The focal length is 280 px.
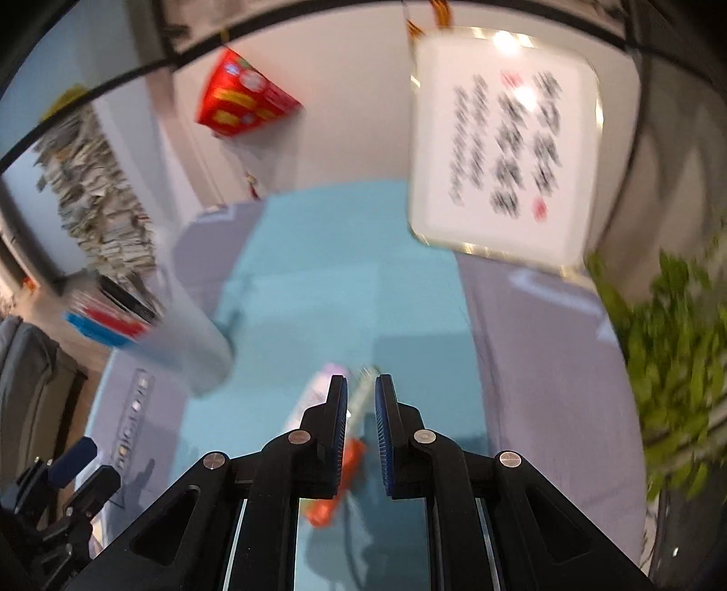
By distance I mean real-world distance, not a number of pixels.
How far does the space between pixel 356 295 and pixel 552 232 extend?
0.203m

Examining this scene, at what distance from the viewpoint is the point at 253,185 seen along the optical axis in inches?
19.27

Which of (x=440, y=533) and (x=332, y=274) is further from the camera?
(x=332, y=274)

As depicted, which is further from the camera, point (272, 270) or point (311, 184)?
point (311, 184)

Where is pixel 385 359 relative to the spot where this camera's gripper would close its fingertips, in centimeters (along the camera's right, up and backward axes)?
(1.8, -0.2, -8.5)

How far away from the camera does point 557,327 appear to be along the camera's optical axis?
0.664ft

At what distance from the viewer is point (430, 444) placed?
0.244 feet

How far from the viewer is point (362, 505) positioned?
5.92 inches

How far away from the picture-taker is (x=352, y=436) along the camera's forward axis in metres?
0.180

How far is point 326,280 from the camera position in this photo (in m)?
0.274

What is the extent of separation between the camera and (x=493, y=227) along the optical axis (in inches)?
9.61

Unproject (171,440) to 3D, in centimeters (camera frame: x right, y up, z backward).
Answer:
(-17.0, -11.6, -18.9)

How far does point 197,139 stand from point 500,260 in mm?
689

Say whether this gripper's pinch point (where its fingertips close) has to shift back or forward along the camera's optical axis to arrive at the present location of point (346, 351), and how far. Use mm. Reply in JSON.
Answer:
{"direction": "forward", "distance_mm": 95}

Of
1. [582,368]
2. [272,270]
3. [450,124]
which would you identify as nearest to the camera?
[582,368]

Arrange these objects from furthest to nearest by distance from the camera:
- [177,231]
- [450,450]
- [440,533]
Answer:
[177,231]
[450,450]
[440,533]

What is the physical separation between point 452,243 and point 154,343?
27.7 centimetres

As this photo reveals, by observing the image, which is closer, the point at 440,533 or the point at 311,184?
the point at 440,533

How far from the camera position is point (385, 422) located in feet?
0.292

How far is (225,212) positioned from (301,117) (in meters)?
0.259

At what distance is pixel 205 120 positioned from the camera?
326 millimetres

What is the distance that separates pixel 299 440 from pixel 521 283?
24.3cm

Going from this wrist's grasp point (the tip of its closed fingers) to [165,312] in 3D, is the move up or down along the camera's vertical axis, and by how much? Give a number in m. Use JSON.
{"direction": "up", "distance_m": 0.036}

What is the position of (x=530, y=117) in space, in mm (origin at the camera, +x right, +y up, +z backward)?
(156, 178, -176)

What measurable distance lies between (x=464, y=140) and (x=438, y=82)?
66mm

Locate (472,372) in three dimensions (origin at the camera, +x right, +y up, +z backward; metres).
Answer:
(0.084, -0.047, -0.196)

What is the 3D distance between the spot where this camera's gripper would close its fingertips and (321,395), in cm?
7.0
